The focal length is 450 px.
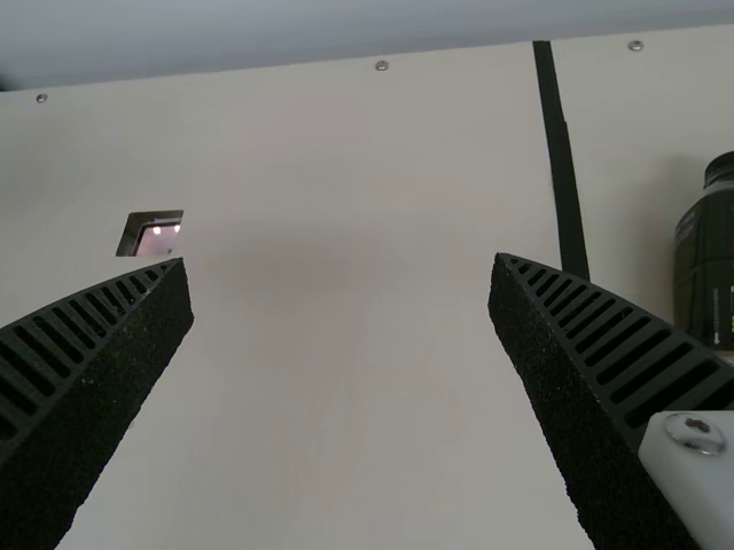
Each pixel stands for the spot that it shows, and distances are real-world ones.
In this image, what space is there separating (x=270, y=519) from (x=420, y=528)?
4.15 inches

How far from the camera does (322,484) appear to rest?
320 millimetres

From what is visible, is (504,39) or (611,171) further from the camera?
(504,39)

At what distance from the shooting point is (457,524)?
0.971ft

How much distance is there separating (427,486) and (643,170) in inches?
12.47

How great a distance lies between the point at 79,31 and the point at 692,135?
2.253 ft

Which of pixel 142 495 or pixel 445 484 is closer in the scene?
pixel 445 484

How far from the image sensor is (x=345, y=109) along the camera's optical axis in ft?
1.543

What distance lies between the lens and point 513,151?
41.3 cm

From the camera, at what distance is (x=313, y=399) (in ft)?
1.135

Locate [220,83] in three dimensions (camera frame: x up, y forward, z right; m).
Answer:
(0.224, 0.524, -0.172)

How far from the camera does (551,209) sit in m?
0.383

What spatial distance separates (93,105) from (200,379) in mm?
394

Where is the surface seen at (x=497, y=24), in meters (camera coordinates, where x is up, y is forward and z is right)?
(0.282, 0.504, 0.146)

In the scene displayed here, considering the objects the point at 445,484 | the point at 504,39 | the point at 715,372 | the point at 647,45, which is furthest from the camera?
the point at 504,39

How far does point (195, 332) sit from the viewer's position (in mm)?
387

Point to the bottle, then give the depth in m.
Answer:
(705, 275), 0.285 m

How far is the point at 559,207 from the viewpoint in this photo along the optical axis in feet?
1.253
